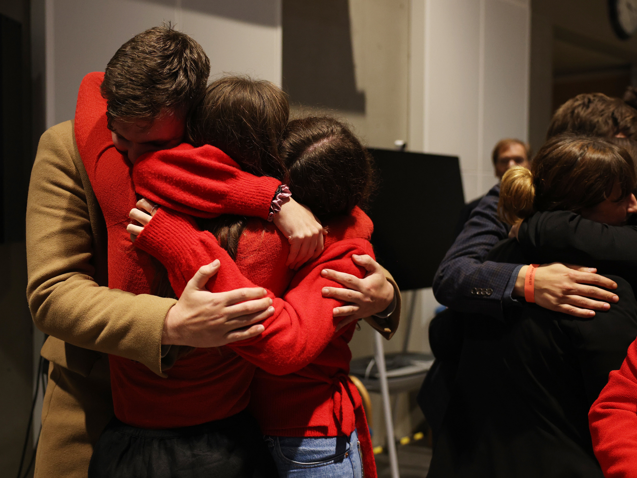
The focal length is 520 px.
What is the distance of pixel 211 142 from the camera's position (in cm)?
103

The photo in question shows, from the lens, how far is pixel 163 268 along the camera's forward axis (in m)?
1.05

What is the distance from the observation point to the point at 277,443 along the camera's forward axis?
3.56 ft

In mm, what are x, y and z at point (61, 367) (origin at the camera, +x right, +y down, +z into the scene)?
(-583, 292, 1195)

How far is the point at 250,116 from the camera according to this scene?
3.32 feet

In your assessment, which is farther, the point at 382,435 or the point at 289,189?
the point at 382,435

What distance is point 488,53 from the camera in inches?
145

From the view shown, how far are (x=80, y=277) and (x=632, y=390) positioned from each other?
3.55 ft

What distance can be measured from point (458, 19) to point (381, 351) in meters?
2.32

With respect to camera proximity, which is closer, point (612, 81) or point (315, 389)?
point (315, 389)

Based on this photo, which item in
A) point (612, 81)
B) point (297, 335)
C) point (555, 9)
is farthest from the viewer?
point (612, 81)

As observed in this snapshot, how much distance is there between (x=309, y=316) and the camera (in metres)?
1.02

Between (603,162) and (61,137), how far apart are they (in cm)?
121

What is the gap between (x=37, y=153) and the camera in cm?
111

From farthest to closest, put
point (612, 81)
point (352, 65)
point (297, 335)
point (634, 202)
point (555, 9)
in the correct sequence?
point (612, 81) > point (555, 9) > point (352, 65) > point (634, 202) > point (297, 335)

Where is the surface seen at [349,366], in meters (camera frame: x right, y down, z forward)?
(0.07, 0.29, 1.17)

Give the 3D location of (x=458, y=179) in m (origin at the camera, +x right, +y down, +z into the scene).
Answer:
(0.79, -0.33, 2.91)

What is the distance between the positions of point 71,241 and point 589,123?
145 cm

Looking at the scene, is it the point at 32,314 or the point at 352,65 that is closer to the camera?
the point at 32,314

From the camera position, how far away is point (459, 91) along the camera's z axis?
11.6ft

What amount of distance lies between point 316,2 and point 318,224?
93.0 inches

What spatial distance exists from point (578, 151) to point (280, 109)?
0.72m

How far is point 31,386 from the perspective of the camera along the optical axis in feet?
6.56
